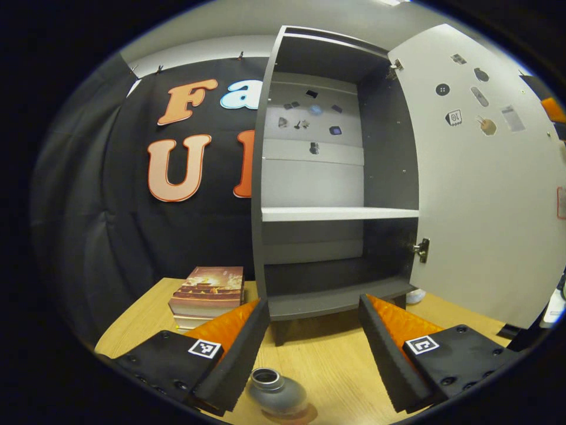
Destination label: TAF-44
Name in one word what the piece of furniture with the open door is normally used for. Storage
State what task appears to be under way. A gripper seems to be reaching towards a grey bottle-like object in front of an open cabinet.
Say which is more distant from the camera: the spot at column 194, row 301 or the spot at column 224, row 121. the spot at column 224, row 121
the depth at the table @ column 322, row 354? approx. 29.8 centimetres
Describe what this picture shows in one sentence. A two-jawed gripper is over a wooden surface with an open grey cabinet, some books and a grey rounded container, with large letters on a black backdrop behind.
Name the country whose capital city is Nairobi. Nairobi is the capital of Kenya.
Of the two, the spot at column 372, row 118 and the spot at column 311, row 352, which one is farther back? the spot at column 372, row 118
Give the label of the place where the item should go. TAF-44
